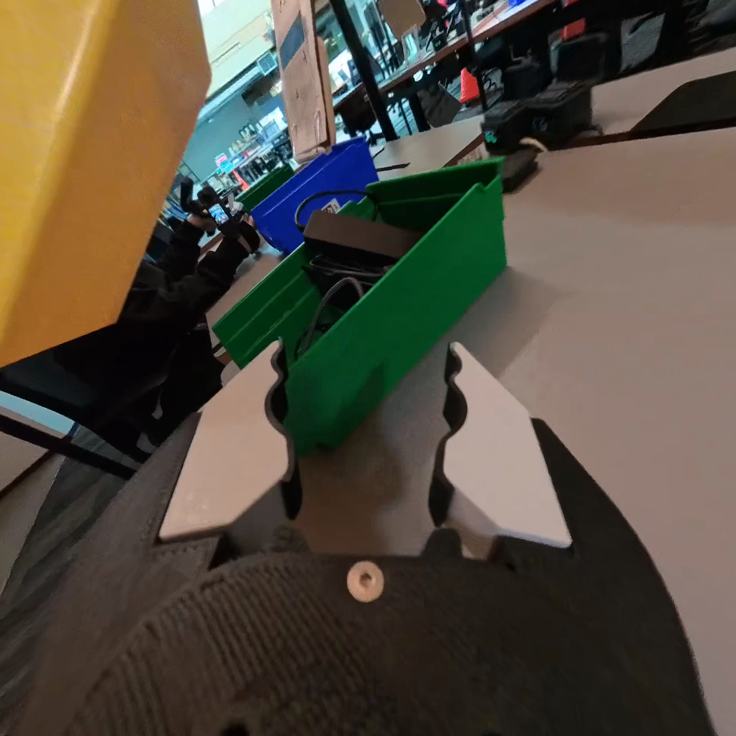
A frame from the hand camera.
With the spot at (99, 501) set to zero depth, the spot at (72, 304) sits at -1.89 metres.
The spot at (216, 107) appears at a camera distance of 4.77 metres.
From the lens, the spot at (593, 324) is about 0.24 metres away.
